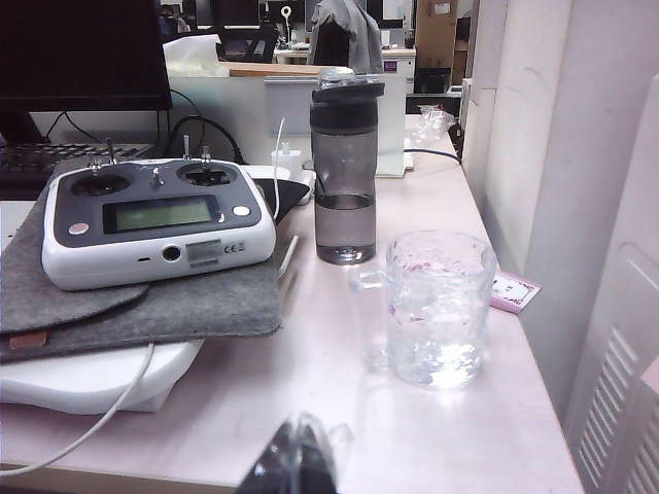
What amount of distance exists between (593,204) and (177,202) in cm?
41.4

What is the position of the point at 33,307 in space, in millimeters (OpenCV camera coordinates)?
(-207, 40, 319)

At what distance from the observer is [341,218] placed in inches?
20.02

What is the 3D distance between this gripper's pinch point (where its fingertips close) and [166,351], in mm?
235

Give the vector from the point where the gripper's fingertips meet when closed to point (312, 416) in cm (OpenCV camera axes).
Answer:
(-0.9, 8.0, 23.4)

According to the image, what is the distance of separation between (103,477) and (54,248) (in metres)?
0.157

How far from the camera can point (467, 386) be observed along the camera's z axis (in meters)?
0.350

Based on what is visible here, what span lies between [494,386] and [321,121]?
0.944 ft

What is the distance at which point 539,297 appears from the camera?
0.550 meters

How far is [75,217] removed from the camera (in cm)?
35.7

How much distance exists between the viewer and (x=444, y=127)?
1.161 meters

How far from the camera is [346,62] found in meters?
2.984

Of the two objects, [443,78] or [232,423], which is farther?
[443,78]

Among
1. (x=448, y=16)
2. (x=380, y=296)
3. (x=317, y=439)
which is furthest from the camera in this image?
(x=448, y=16)

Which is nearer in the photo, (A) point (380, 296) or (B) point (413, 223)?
(A) point (380, 296)

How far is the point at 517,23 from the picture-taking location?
0.638 meters

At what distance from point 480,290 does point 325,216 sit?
0.768 ft

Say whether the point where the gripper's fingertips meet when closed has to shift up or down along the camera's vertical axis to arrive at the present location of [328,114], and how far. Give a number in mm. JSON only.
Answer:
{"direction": "up", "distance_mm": 169}

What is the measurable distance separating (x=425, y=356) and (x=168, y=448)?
0.609 ft

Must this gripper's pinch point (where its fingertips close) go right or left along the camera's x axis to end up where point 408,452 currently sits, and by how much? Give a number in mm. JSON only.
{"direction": "right", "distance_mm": 54}

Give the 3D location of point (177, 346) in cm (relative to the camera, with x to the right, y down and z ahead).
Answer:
(-10.6, 6.4, 30.9)

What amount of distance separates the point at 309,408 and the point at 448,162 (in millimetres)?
680

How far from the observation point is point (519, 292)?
1.495 ft

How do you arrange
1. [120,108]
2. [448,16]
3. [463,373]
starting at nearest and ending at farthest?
[463,373] → [120,108] → [448,16]

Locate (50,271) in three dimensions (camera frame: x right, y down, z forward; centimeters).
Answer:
(-20.1, 1.6, 32.9)

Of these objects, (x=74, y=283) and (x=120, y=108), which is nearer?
(x=74, y=283)

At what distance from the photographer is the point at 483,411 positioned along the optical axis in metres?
0.328
